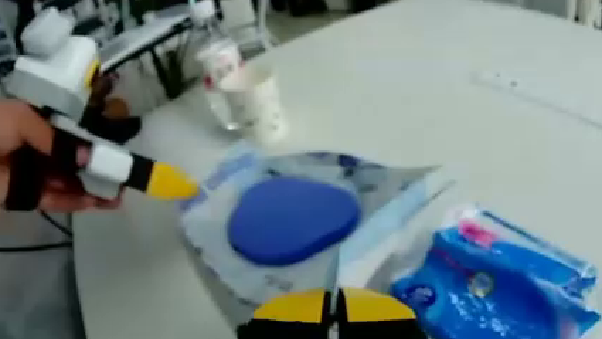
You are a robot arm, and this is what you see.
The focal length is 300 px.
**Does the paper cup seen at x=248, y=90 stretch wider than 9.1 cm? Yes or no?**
no

